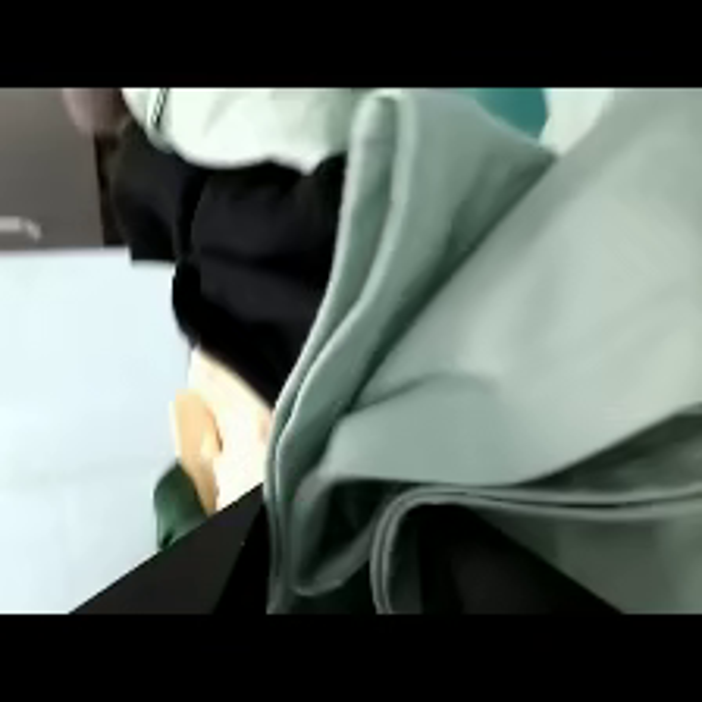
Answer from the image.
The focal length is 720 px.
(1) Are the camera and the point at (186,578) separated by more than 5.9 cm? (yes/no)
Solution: yes
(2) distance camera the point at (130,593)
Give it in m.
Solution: It's about 0.110 m away.
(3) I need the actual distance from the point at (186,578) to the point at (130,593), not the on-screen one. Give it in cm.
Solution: Roughly 0.9 cm in a straight line.
